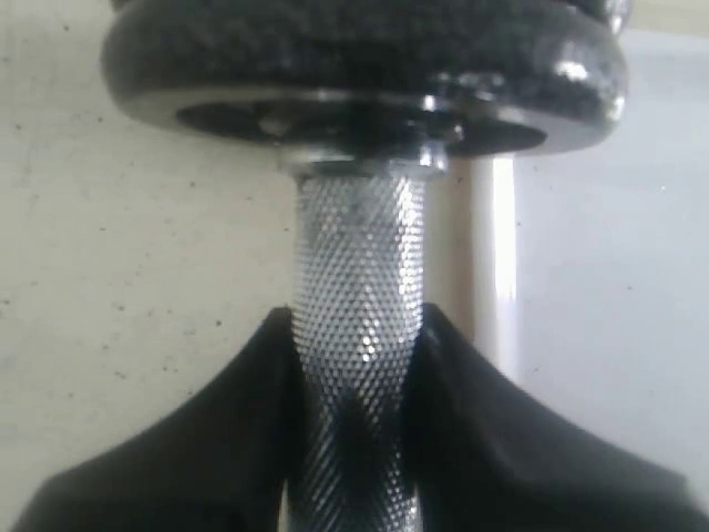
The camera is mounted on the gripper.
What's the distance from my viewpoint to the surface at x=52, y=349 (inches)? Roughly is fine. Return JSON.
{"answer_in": 5}
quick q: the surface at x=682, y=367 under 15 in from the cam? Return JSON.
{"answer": true}
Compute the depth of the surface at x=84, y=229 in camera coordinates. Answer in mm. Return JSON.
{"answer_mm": 138}
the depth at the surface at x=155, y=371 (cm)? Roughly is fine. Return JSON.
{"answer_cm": 14}
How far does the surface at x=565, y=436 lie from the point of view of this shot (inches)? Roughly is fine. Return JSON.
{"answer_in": 3}
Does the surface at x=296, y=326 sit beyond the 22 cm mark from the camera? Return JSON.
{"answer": false}
